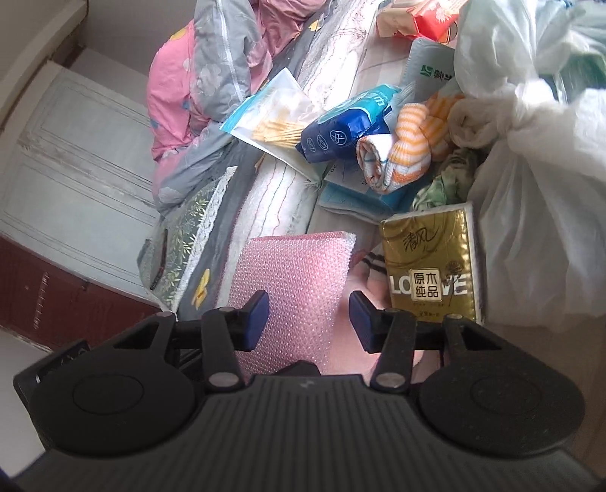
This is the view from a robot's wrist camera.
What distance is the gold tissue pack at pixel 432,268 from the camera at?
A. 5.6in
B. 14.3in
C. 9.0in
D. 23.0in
A. 5.6in
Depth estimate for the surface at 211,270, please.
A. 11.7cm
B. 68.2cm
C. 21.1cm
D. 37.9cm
D. 37.9cm
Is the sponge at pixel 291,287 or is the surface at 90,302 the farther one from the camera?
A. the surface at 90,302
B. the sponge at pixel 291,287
A. the surface at 90,302
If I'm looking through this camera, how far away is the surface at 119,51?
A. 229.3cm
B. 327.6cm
A. 229.3cm
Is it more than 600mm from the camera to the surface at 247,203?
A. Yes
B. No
B. No
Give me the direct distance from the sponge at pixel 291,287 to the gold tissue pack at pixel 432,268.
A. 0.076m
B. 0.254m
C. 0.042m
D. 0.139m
A. 0.076m
